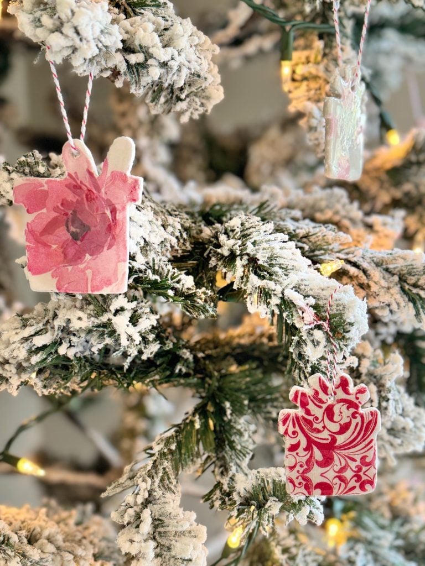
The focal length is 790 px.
### Tell me the distance from the camera to the pink gift-shaped ornament located at [80, 221]. Measure in cm.
36.1 centimetres

### the depth at the surface at [268, 193] (cm)?
48.4 centimetres

### Find the depth of the surface at [244, 241]. Measure in cm.
37.7 centimetres

### Depth reading at the surface at [395, 369] (cm)?
41.0 centimetres

### Could you estimate how far the surface at [125, 238] is from the camera (cm)?
35.7 centimetres

